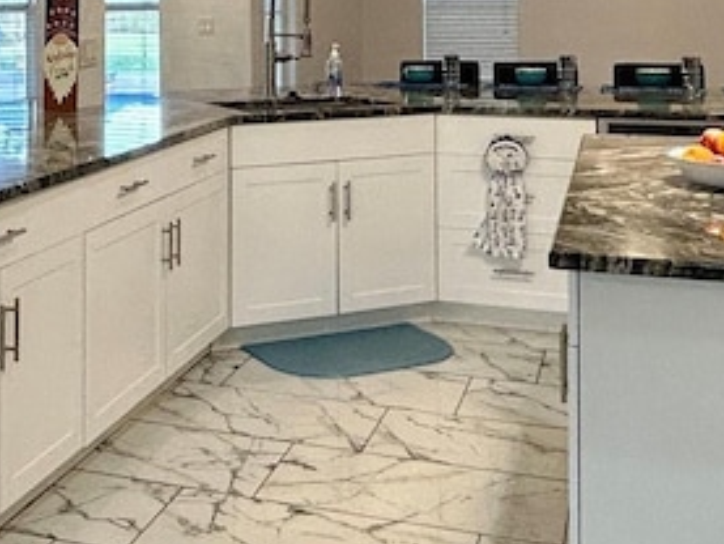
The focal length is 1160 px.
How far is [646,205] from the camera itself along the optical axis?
2237mm

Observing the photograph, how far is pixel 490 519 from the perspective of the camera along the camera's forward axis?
2768 mm

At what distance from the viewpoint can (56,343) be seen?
2729mm

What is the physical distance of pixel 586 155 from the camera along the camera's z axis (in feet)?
9.77

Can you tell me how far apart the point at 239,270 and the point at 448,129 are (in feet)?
3.26

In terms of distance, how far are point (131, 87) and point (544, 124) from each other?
443cm

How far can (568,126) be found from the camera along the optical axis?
429 centimetres

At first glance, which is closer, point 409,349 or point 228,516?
point 228,516

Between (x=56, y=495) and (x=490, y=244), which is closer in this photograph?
(x=56, y=495)

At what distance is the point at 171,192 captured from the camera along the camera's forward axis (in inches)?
138

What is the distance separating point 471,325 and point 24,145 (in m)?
2.12

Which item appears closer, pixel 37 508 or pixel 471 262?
pixel 37 508

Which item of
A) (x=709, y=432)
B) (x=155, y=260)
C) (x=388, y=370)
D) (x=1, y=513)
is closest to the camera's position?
(x=709, y=432)

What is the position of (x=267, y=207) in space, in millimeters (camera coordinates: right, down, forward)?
(-338, -229, 4150)

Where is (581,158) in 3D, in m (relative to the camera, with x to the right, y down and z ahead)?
(0.55, -0.29, 2.93)

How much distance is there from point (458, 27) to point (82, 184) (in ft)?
27.9

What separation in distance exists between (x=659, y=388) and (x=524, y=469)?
4.23 feet

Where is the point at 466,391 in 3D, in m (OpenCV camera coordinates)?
(0.34, 0.39, 3.77)

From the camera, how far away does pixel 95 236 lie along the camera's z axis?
9.64 ft

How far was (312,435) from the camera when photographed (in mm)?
3350

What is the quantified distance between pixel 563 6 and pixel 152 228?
26.4 feet

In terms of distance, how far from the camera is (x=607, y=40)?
1066cm

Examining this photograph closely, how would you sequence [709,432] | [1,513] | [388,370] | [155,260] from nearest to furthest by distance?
[709,432] < [1,513] < [155,260] < [388,370]
